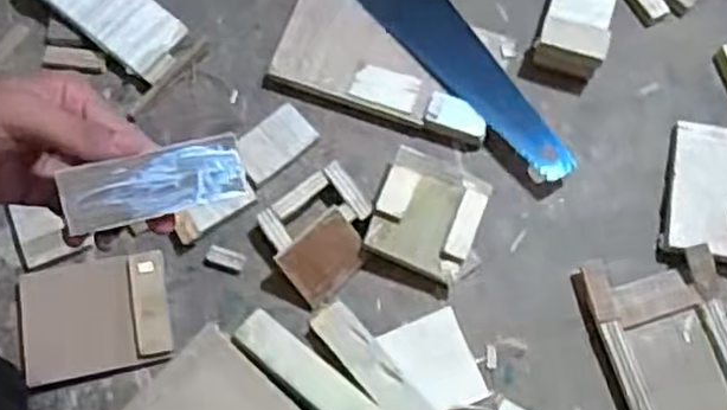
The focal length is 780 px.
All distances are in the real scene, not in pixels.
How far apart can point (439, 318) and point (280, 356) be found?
14.6 cm

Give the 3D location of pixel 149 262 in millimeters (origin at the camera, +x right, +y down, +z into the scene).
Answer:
(-193, 51, 708)

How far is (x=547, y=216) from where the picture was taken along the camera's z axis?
2.450 feet

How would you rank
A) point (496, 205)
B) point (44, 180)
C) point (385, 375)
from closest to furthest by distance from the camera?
point (44, 180), point (385, 375), point (496, 205)

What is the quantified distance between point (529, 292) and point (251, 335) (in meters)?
0.253

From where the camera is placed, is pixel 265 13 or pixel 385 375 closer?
pixel 385 375

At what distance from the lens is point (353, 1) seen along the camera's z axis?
0.800m

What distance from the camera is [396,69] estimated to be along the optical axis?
779 mm

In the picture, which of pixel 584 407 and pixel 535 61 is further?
pixel 535 61

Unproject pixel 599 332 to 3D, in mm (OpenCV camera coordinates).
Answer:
(204, 110, 684)

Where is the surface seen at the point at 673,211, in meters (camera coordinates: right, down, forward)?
(0.289, 0.006, 0.735)

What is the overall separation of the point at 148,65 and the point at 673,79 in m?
0.521

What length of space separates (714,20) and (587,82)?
0.143 meters

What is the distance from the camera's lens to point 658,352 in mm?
707

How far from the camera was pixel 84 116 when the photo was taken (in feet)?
1.376

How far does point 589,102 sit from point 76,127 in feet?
1.770

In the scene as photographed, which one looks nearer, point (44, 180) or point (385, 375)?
point (44, 180)

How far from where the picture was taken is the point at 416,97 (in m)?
0.756

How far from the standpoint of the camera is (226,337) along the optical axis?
689 millimetres

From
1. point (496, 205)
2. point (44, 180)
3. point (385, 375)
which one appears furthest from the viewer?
point (496, 205)

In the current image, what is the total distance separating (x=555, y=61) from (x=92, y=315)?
1.622 ft

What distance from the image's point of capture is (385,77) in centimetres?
76.6

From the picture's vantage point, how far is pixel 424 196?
0.709 metres
